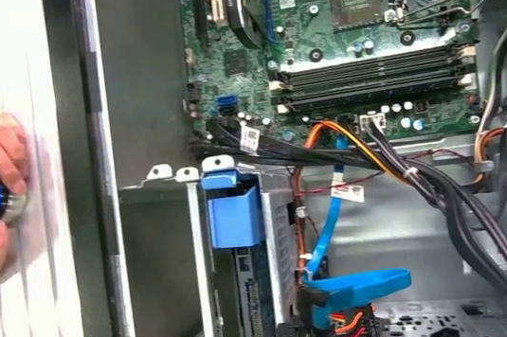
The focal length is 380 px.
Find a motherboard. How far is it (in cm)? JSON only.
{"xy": [295, 45], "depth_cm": 32.7}
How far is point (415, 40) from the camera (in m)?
0.30
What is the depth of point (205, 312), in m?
0.20
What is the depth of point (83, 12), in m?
0.20
